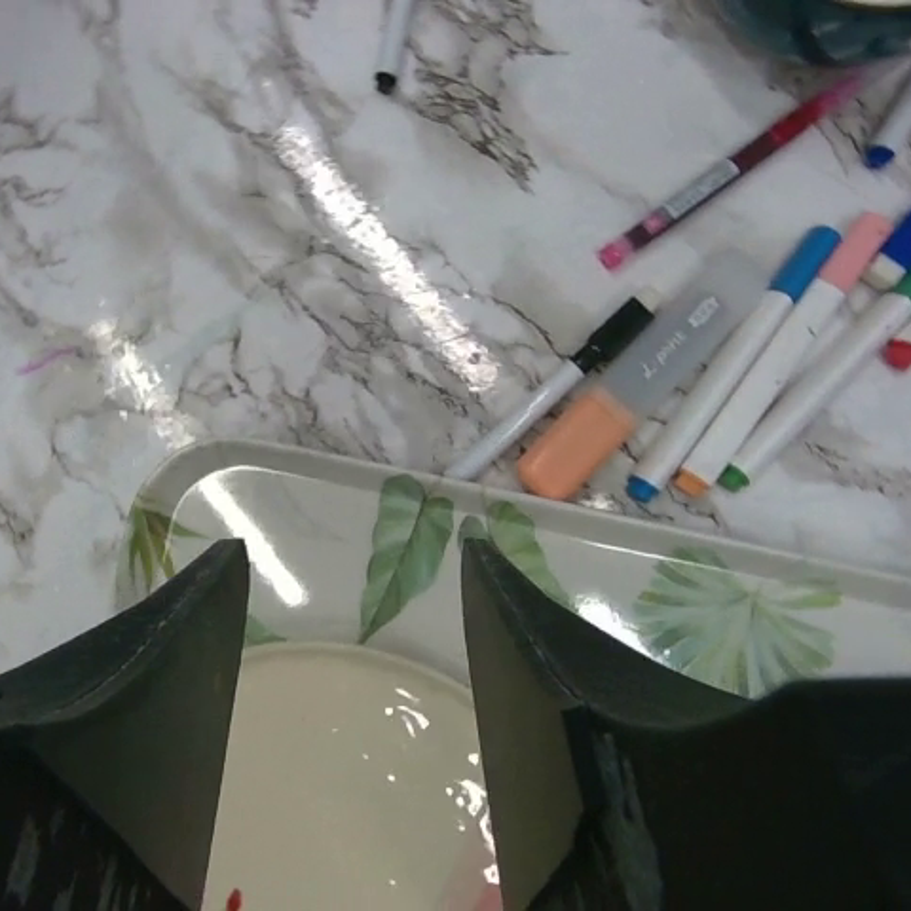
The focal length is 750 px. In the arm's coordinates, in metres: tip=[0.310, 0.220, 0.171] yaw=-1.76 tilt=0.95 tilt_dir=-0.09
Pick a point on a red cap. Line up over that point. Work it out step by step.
Red cap: at (902, 355)
Spot straight below the gripper: (423, 535)
Gap right in the image ≈ 0.178 m
Gap up in the image ≈ 0.064 m
Image right, in the arm's axes = (cos(yaw), sin(yaw)) = (cos(-1.76), sin(-1.76)) = (-0.188, -0.982)
Image up, in the arm's axes = (-sin(yaw), cos(yaw)) = (0.982, -0.188)
Move = gap right × image right + gap up × image up = 0.178 × (-0.188, -0.982) + 0.064 × (0.982, -0.188) = (0.029, -0.187) m
Goal = tip + move = (0.310, 0.220) + (0.029, -0.187) = (0.339, 0.033) m
Length of the move = √(0.029² + (-0.187)²) = 0.189 m
Lined up to begin with (within 0.02 m)? 0.189 ≥ 0.02, so no
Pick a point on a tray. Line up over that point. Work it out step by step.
Tray: at (350, 539)
Spot straight below the gripper: (423, 535)
Gap right in the image ≈ -0.029 m
Gap up in the image ≈ -0.002 m
Image right, in the arm's axes = (cos(yaw), sin(yaw)) = (cos(-1.76), sin(-1.76)) = (-0.188, -0.982)
Image up, in the arm's axes = (-sin(yaw), cos(yaw)) = (0.982, -0.188)
Move = gap right × image right + gap up × image up = -0.029 × (-0.188, -0.982) + (-0.002) × (0.982, -0.188) = (0.003, 0.029) m
Goal = tip + move = (0.310, 0.220) + (0.003, 0.029) = (0.313, 0.249) m
Length of the move = √(0.003² + 0.029²) = 0.029 m
Lined up to begin with (within 0.02 m)? 0.029 ≥ 0.02, so no
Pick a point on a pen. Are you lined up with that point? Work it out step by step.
Pen: at (619, 331)
Spot straight below the gripper: (423, 535)
Gap right in the image ≈ 0.077 m
Gap up in the image ≈ 0.077 m
Image right, in the arm's axes = (cos(yaw), sin(yaw)) = (cos(-1.76), sin(-1.76)) = (-0.188, -0.982)
Image up, in the arm's axes = (-sin(yaw), cos(yaw)) = (0.982, -0.188)
Move = gap right × image right + gap up × image up = 0.077 × (-0.188, -0.982) + 0.077 × (0.982, -0.188) = (0.061, -0.090) m
Goal = tip + move = (0.310, 0.220) + (0.061, -0.090) = (0.371, 0.130) m
Length of the move = √(0.061² + (-0.090)²) = 0.109 m
Lined up (within 0.02 m)? 0.109 ≥ 0.02, so no
